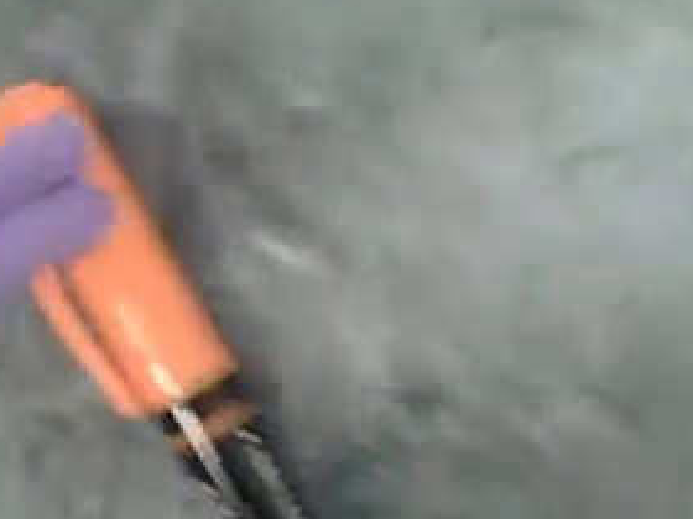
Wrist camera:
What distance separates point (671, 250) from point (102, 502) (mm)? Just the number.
77
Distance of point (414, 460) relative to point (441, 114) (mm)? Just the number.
42
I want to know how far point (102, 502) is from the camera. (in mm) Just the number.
140
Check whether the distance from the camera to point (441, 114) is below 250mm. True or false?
True.
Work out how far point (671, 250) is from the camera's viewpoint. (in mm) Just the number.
135
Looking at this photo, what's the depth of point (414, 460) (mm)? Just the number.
137
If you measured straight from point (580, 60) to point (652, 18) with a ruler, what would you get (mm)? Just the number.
9
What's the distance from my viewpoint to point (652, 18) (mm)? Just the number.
135
